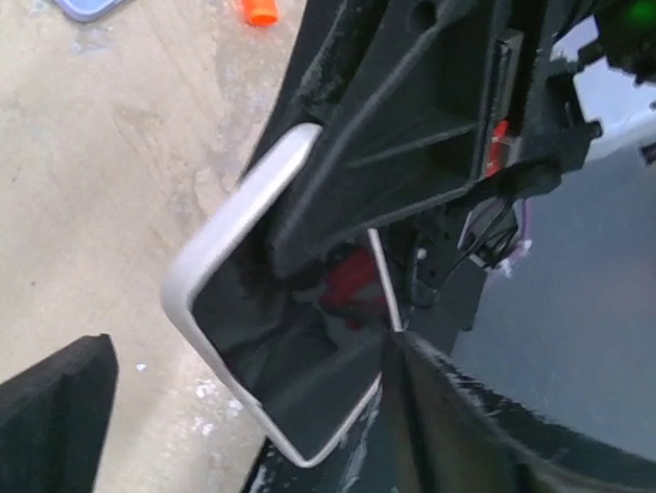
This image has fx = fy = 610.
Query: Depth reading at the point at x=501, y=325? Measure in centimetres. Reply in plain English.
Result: That's 54.6 centimetres.
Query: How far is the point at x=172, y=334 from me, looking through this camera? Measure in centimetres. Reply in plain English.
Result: Close to 38.7 centimetres.
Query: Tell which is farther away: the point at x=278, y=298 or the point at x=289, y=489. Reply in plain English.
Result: My answer is the point at x=289, y=489.
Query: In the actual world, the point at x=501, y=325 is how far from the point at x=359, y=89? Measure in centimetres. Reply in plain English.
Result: Approximately 41.9 centimetres.
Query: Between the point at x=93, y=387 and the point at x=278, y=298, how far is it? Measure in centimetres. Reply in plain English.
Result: Looks like 7.5 centimetres.
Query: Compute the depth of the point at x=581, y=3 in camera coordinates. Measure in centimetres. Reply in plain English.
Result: It's 21.8 centimetres away.
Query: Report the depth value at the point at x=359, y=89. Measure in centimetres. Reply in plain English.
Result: 16.9 centimetres or so.
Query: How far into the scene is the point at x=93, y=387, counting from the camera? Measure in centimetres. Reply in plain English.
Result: Somewhere near 12.4 centimetres.
